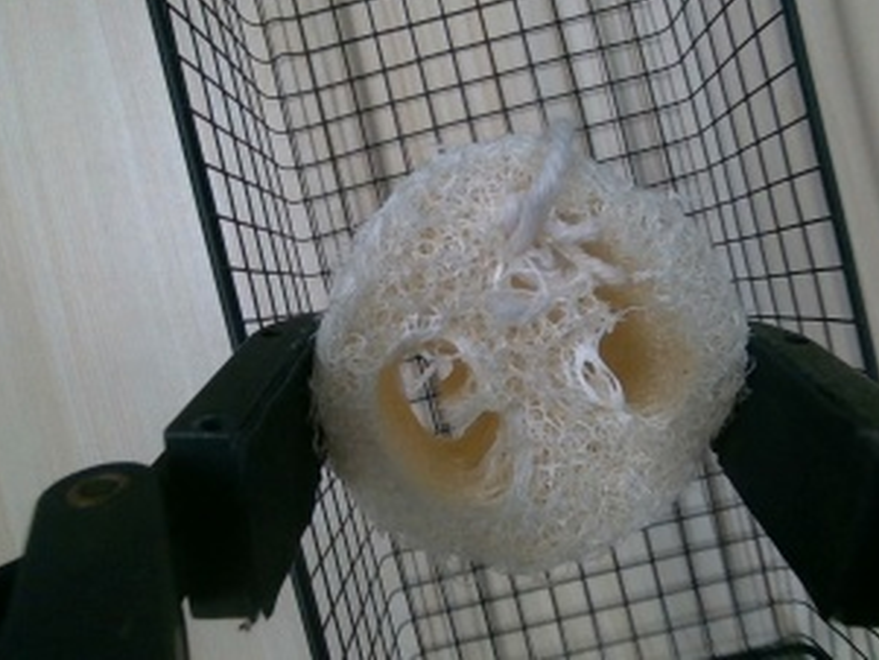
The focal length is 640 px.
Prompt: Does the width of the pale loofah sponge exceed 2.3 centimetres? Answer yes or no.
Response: yes

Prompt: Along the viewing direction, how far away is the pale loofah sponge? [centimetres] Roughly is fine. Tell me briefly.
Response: 7 centimetres, roughly.

